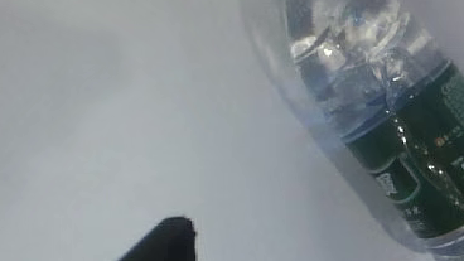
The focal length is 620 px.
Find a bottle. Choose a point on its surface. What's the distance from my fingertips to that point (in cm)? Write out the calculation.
Where the fingertips would meet: pixel (337, 259), depth ~ 12.0 cm
Bottle: pixel (396, 101), depth ~ 25.0 cm
Ahead = object depth - fingertip depth = 25.0 - 12.0 = 13.0 cm
Right of the fingertips ~ 2.6 cm
Down from the fingertips ~ -3.0 cm
Straight-line distance = sqrt(ahead**2 + right**2 + down**2) = sqrt(13.0**2 + 2.6**2 + (-3.0)**2) = 13.6 cm
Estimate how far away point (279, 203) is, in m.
0.30
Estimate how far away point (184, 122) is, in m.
0.29
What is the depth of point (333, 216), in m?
0.30
